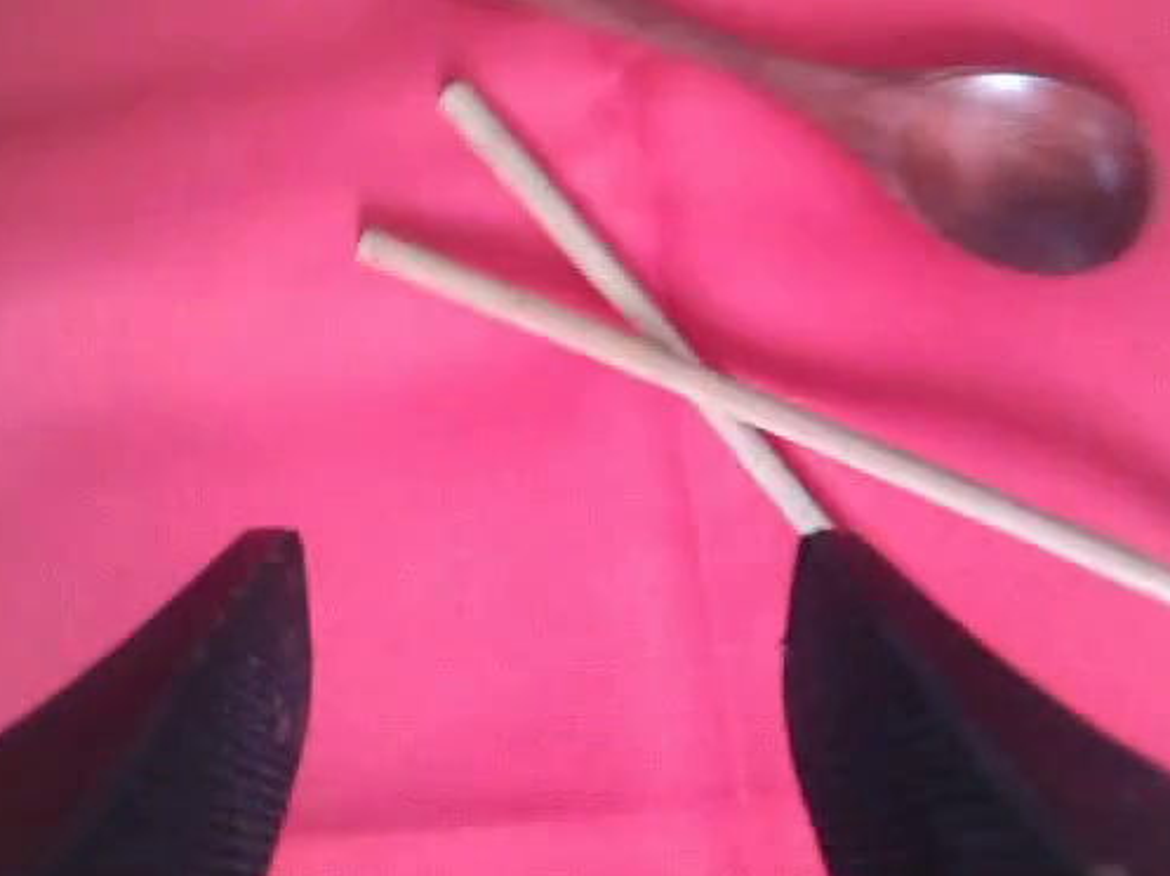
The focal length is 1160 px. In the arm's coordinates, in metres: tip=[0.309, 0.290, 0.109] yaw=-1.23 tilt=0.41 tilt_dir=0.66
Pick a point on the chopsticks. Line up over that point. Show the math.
Chopsticks: pixel (700, 387)
Where the gripper would land: (619, 474)
Offset right in the image ≈ 0.017 m
Offset up in the image ≈ 0.020 m
Image right, in the arm's axes = (cos(yaw), sin(yaw)) = (cos(-1.23), sin(-1.23)) = (0.334, -0.942)
Image up, in the arm's axes = (-sin(yaw), cos(yaw)) = (0.942, 0.334)
Move = offset right × image right + offset up × image up = 0.017 × (0.334, -0.942) + 0.020 × (0.942, 0.334) = (0.025, -0.009) m
Goal = tip + move = (0.309, 0.290) + (0.025, -0.009) = (0.334, 0.281) m
Length of the move = √(0.025² + (-0.009)²) = 0.027 m
Lined up before moving (within 0.02 m)? 0.027 ≥ 0.02, so no
